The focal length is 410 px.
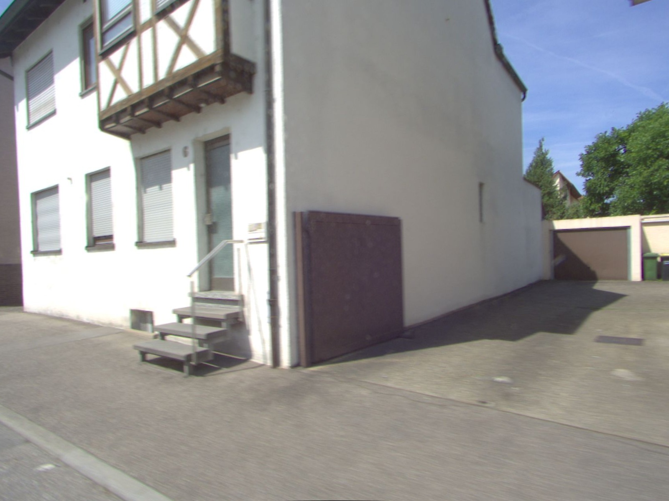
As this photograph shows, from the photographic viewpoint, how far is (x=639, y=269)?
16.4 meters

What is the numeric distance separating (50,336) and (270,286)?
14.9ft

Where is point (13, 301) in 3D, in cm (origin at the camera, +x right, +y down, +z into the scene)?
(-1005, 154, 1280)

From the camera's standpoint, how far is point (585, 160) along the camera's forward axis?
35.2 m

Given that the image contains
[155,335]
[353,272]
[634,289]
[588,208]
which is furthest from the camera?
[588,208]

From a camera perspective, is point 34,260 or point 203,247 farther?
point 34,260

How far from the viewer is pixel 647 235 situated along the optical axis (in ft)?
56.1

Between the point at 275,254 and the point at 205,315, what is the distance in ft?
4.24

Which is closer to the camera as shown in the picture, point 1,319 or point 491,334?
point 491,334

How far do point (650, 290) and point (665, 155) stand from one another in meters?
22.0

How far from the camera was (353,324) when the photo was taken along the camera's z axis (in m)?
5.64

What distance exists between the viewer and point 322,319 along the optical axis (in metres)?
5.19

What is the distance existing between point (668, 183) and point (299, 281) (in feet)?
109

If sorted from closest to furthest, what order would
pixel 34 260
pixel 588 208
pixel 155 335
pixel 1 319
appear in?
pixel 155 335 < pixel 1 319 < pixel 34 260 < pixel 588 208

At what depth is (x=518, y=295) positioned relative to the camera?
1250cm

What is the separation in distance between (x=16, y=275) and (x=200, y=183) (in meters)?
10.8

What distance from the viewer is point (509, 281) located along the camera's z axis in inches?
512

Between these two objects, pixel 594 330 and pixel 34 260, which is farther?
pixel 34 260

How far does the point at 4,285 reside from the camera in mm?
12652

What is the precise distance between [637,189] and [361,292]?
3322 cm

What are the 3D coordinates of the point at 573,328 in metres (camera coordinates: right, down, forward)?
(4.37, 1.38, 7.49)

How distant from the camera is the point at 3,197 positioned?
12307 mm

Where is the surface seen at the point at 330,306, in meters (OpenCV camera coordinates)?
(-0.06, 0.70, 5.31)
